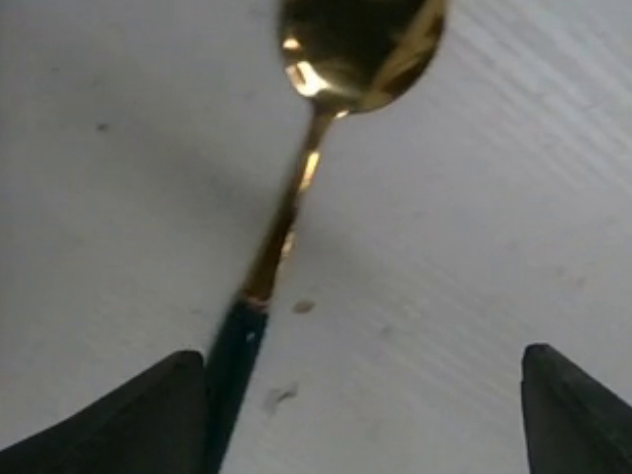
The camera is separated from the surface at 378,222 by 22 cm.
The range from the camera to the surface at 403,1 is 20 cm.
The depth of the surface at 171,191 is 22 cm.
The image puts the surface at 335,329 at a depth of 23 cm.
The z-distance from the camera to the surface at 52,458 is 10 cm.
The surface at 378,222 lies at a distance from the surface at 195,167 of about 5 cm.
